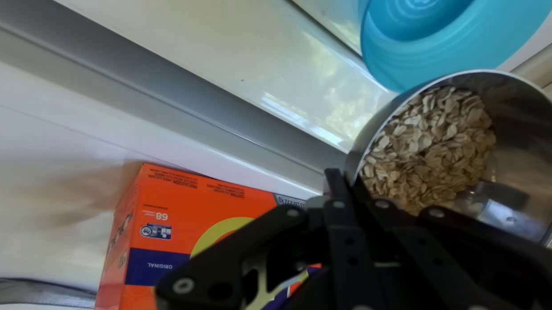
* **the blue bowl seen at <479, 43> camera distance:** 22.9 centimetres
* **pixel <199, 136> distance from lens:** 32.0 centimetres
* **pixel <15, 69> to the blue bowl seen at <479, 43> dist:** 32.7 centimetres
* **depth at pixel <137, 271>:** 26.2 centimetres
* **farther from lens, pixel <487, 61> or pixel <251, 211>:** pixel <251, 211>
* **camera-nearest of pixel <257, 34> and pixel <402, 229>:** pixel <402, 229>
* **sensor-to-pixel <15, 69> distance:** 23.4 centimetres
